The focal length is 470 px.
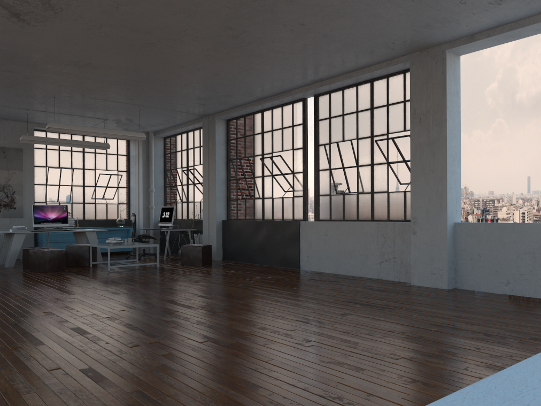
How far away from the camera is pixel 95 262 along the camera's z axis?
30.8 feet

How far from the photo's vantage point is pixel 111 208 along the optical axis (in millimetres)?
13010

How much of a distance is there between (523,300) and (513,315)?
36.7 inches

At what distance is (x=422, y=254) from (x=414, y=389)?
13.5 feet

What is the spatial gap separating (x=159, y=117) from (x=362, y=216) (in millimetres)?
5580

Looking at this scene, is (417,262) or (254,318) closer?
(254,318)

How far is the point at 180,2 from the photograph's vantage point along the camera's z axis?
5101mm

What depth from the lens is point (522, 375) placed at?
11.4 inches

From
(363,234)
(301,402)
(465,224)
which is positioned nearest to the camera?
(301,402)

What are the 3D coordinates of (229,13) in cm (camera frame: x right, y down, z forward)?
(-47, -212, 539)

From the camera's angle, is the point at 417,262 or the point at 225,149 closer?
the point at 417,262

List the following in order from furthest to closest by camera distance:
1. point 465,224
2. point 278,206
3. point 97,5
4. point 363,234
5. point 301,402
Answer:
point 278,206 > point 363,234 > point 465,224 > point 97,5 > point 301,402

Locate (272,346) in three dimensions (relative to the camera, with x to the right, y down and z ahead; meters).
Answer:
(0.02, 1.08, 3.54)

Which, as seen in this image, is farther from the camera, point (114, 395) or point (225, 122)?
point (225, 122)

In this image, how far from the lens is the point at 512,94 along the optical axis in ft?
106

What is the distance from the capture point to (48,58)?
6.84 meters

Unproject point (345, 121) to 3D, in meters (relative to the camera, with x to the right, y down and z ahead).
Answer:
(1.28, -1.39, 8.10)

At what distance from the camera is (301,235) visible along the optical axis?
341 inches

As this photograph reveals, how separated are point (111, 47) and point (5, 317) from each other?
3.71 meters

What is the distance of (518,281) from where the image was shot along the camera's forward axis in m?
5.72

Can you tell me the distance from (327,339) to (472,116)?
1362 inches

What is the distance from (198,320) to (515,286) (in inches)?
153

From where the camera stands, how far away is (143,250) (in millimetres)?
11176
